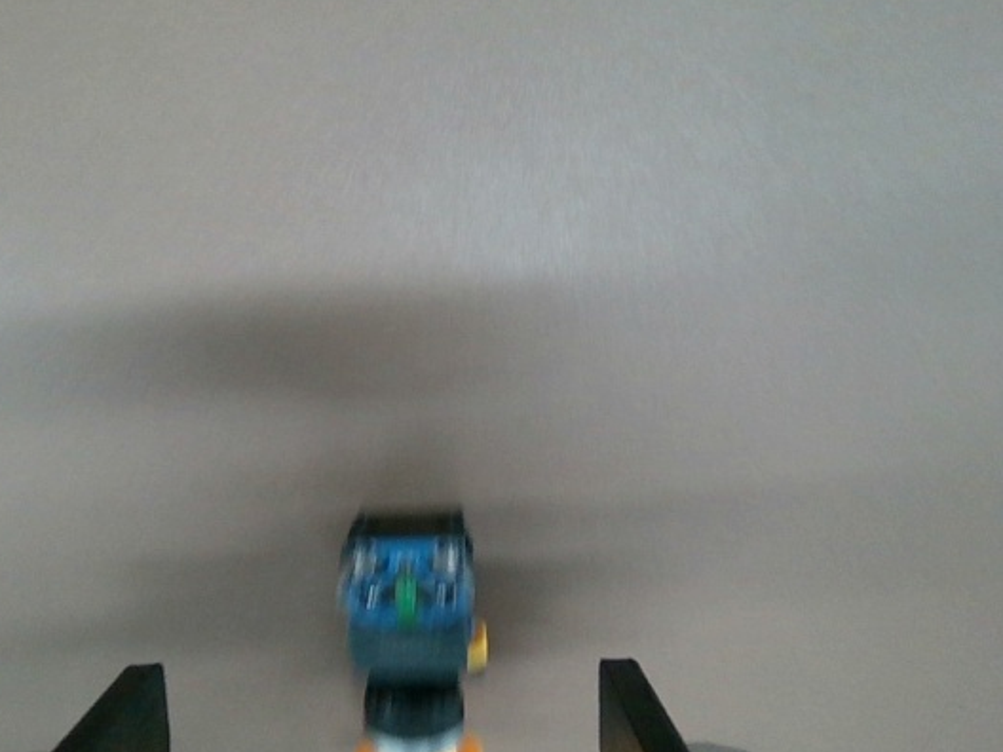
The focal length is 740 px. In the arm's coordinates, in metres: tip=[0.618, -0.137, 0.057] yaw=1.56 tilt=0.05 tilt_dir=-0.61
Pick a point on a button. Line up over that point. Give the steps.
Button: pixel (411, 663)
Where the gripper would land: (394, 610)
Error right in the picture ≈ 0.004 m
Error up in the picture ≈ -0.016 m
Picture right, in the arm's axes = (cos(yaw), sin(yaw)) = (cos(1.56), sin(1.56)) = (0.011, 1.000)
Picture up, in the arm's axes = (-sin(yaw), cos(yaw)) = (-1.000, 0.011)
Move = error right × picture right + error up × picture up = 0.004 × (0.011, 1.000) + (-0.016) × (-1.000, 0.011) = (0.016, 0.004) m
Goal = tip + move = (0.618, -0.137) + (0.016, 0.004) = (0.634, -0.133) m
Length of the move = √(0.016² + 0.004²) = 0.016 m
Already lined up (within 0.02 m)? 0.016 < 0.02, so yes
